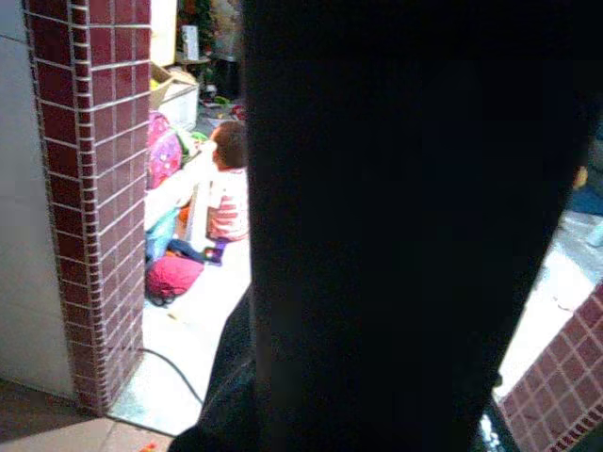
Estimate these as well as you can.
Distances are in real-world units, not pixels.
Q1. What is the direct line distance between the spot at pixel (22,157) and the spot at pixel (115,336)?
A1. Best guess: 0.403m.

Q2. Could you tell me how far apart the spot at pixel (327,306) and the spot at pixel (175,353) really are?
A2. My estimate is 1.054m.

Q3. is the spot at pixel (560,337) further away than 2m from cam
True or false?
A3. false

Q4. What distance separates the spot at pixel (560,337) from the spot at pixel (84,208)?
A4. 0.900m or so.

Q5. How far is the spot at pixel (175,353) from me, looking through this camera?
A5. 1.005m, roughly.

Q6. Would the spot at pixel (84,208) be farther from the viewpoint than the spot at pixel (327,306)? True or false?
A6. true

